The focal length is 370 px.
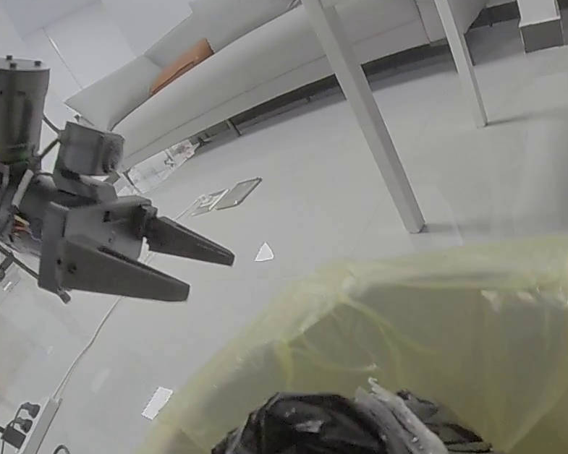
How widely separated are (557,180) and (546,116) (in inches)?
10.35

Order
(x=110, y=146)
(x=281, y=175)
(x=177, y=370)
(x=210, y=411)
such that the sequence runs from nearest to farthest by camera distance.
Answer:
(x=210, y=411)
(x=110, y=146)
(x=177, y=370)
(x=281, y=175)

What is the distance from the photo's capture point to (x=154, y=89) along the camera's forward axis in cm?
255.1

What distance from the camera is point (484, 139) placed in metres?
0.700

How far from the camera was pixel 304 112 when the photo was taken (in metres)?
1.694

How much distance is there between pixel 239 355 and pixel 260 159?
1.310 m

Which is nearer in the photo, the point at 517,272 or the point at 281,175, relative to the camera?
the point at 517,272

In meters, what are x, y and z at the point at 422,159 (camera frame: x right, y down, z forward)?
(0.285, -0.151, 0.763)

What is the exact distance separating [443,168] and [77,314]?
50.46 inches

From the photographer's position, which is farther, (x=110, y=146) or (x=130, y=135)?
(x=130, y=135)

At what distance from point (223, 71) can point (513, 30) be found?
1.278m

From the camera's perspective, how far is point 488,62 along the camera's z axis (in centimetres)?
109.8

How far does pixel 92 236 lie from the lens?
0.775 ft

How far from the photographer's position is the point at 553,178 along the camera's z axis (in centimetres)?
48.6

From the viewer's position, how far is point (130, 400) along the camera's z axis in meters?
0.676

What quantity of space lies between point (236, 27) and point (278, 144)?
3.300 ft

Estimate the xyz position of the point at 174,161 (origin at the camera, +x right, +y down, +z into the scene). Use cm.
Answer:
(-75.3, -44.6, 263.9)

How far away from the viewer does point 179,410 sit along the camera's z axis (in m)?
0.164

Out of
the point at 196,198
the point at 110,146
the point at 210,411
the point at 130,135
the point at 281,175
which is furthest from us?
the point at 130,135

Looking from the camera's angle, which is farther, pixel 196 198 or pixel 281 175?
pixel 196 198

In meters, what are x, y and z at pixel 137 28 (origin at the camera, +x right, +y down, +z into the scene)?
(-1.193, -1.524, 2.844)

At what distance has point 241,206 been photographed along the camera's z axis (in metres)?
1.127

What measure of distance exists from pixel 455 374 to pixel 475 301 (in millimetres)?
34
